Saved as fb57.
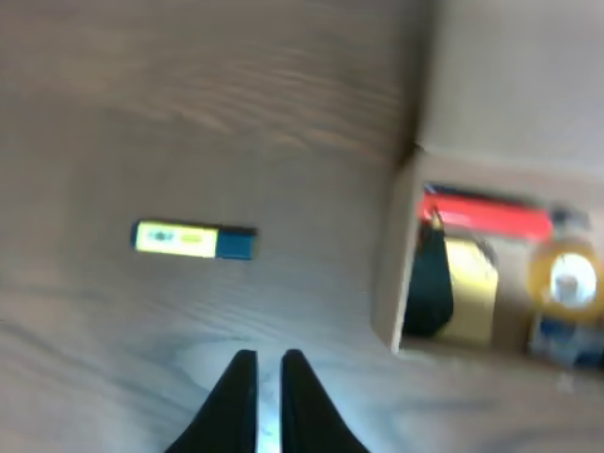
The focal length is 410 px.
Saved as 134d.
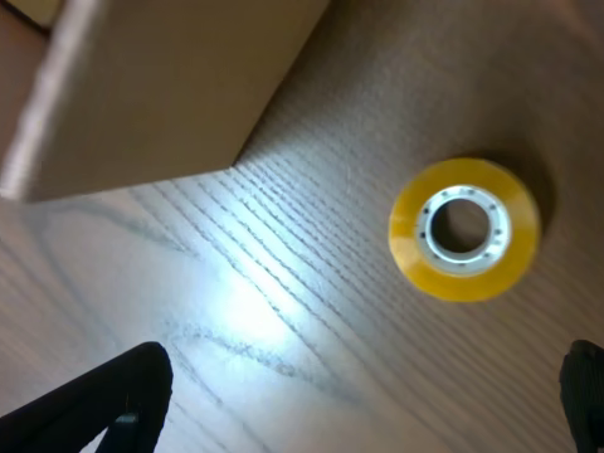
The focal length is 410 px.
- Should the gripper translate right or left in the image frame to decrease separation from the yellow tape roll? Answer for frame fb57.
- right
